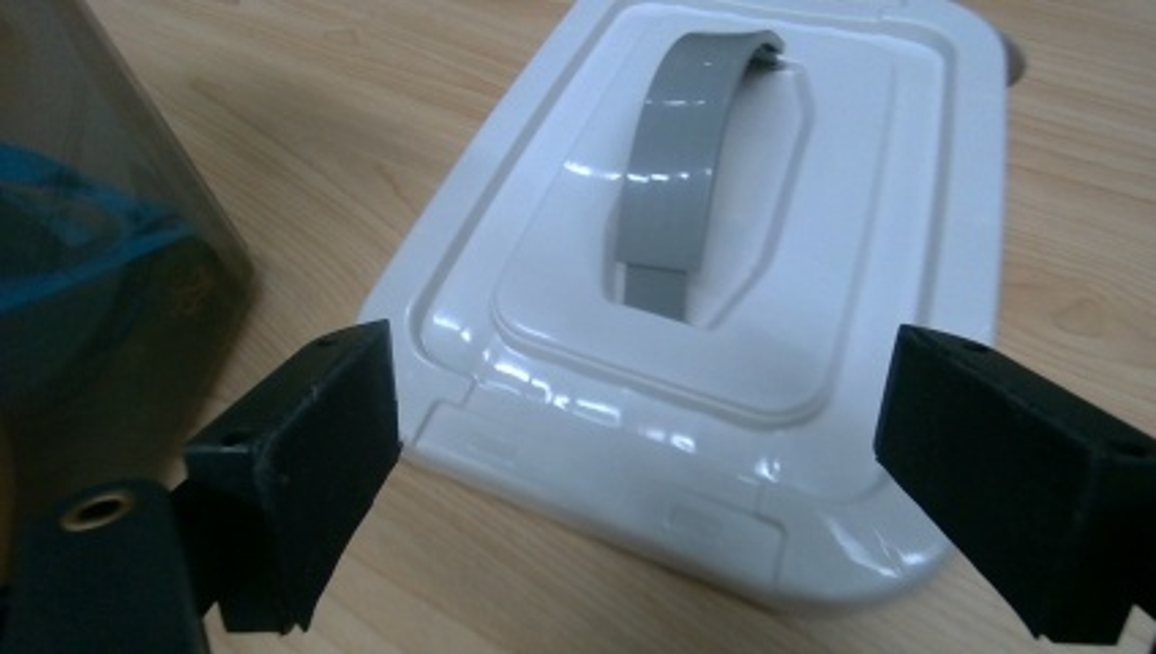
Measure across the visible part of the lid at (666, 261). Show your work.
True size ≈ 17.0 cm
Edges: (427, 212), (993, 330)
Apparent size = √((993 − 427)² + (330 − 212)²) = 578 px
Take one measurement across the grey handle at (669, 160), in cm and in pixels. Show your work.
True size ≈ 2.4 cm
Edges: (633, 147), (715, 177)
Apparent size = √((715 − 633)² + (177 − 147)²) = 87 px
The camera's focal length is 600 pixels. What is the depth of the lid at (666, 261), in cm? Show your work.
Depth = focal length × true size ÷ apparent size = 600 × 17.0 ÷ 578 = 17.6 cm
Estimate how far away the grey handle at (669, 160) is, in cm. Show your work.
Depth = focal length × true size ÷ apparent size = 600 × 2.4 ÷ 87 = 16.6 cm
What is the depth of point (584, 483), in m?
0.15
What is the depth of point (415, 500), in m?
0.16
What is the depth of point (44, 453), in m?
0.14
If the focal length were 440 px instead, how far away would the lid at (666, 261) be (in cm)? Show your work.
Depth = focal length × true size ÷ apparent size = 440 × 17.0 ÷ 578 = 12.9 cm
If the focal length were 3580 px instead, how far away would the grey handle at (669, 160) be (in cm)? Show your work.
Depth = focal length × true size ÷ apparent size = 3580 × 2.4 ÷ 87 = 98.8 cm
